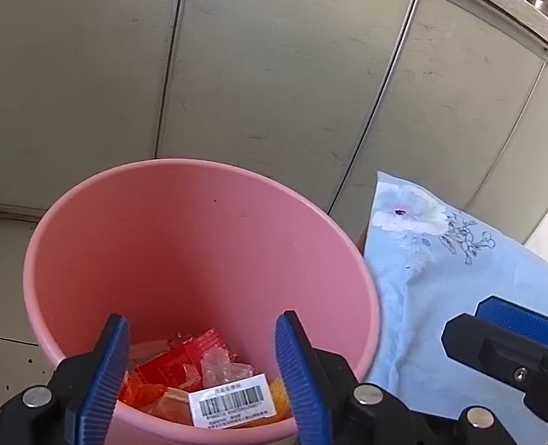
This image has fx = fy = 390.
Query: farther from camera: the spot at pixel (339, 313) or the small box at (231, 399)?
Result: spot at pixel (339, 313)
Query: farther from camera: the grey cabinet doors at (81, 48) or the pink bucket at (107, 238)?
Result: grey cabinet doors
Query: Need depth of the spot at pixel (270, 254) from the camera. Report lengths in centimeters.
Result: 33.9
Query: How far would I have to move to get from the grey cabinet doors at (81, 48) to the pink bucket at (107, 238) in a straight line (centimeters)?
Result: 45.3
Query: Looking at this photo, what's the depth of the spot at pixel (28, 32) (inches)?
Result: 19.9
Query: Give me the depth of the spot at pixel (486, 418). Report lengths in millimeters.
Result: 71
